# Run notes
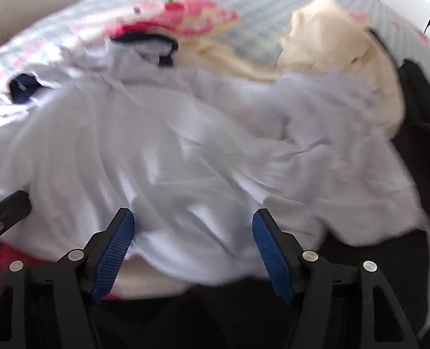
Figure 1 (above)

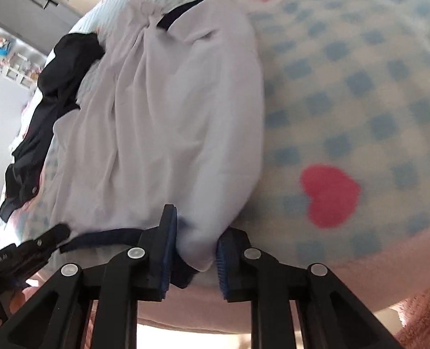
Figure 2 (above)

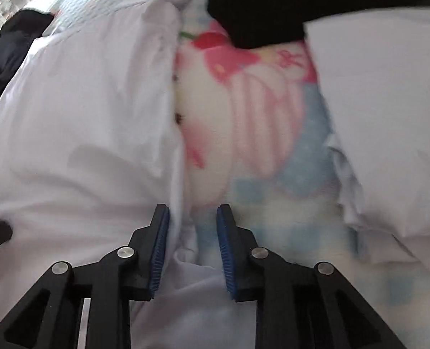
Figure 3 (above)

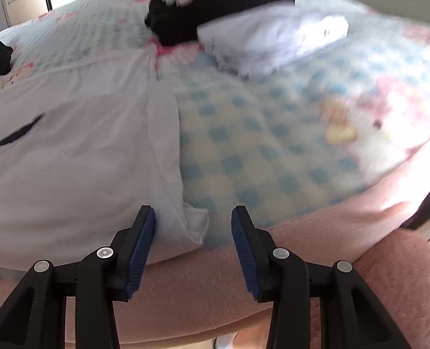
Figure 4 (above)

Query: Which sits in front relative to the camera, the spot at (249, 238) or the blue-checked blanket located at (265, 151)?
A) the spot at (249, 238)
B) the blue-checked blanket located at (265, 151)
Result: A
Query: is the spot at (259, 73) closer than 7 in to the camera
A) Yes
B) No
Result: B
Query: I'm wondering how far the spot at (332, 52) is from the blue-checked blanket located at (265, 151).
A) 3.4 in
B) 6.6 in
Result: B
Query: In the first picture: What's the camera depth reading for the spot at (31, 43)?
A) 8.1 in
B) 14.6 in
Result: A
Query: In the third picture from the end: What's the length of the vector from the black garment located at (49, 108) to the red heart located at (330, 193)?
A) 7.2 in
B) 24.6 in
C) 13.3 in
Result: B
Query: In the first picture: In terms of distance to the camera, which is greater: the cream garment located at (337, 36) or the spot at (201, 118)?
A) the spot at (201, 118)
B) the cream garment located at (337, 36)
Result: B
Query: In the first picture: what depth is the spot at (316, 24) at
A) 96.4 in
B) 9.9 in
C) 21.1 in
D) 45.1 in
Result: B
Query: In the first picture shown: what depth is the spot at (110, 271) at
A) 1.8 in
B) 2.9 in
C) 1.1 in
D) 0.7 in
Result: B
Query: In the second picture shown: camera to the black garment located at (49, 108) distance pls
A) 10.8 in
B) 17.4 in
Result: B
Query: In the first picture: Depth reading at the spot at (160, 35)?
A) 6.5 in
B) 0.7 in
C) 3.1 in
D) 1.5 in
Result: A
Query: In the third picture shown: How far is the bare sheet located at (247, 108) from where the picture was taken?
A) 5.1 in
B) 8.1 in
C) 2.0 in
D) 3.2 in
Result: A
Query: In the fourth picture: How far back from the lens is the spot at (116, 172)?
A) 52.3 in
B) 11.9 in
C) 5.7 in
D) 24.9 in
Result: C
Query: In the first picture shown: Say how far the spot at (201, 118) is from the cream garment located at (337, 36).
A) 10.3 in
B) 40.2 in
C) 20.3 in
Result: A
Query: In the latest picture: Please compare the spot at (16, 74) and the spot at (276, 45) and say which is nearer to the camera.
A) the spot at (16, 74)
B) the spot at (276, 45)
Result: B
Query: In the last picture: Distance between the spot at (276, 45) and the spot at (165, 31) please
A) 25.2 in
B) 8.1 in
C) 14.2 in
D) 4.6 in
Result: B
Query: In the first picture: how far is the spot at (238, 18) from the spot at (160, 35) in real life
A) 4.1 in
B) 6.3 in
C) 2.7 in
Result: B
